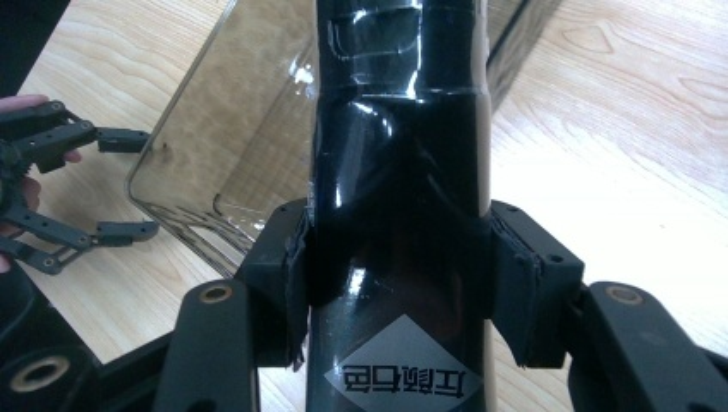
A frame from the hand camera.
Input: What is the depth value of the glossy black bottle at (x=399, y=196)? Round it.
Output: 8 cm.
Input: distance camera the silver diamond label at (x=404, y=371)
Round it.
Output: 8 cm or so.
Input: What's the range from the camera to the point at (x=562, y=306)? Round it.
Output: About 7 cm from the camera.
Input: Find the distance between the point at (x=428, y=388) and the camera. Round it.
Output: That's 8 cm.
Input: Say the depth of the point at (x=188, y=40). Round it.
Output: 33 cm or so.
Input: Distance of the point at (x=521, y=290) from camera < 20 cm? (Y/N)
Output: Y
